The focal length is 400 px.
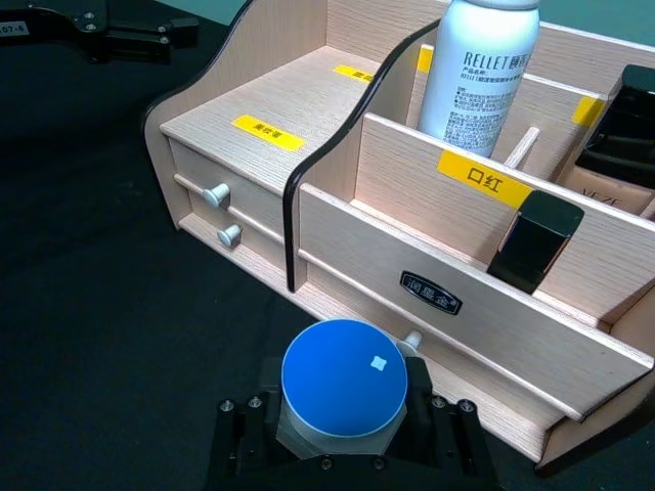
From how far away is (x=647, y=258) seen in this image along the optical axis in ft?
0.565

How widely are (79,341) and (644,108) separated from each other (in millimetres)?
306

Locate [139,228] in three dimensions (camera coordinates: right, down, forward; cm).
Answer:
(-13.8, -1.3, 30.0)

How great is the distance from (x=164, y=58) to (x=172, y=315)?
0.568 feet

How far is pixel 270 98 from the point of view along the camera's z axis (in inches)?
10.77

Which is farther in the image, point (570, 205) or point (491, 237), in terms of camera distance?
point (491, 237)

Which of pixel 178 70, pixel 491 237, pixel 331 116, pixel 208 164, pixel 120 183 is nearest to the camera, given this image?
pixel 491 237

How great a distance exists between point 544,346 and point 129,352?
0.706ft

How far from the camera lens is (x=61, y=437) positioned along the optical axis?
20.0 cm

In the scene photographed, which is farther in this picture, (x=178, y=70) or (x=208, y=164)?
(x=178, y=70)

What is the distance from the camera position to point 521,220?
0.473 feet

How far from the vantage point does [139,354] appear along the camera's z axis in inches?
9.11

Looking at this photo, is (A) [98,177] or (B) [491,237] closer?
(B) [491,237]

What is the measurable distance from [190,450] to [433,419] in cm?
12.8

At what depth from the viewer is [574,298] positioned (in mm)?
205

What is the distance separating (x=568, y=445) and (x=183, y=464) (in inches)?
6.92

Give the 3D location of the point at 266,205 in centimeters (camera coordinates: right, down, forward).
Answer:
(-3.3, -2.3, 22.7)

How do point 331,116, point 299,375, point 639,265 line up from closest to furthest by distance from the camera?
point 299,375
point 639,265
point 331,116

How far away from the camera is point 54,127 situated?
1.279 ft

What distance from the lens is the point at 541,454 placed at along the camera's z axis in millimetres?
195

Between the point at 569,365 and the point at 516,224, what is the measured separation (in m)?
0.064

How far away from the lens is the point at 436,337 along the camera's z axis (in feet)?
0.657

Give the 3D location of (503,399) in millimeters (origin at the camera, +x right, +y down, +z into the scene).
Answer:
(93, 80, 208)
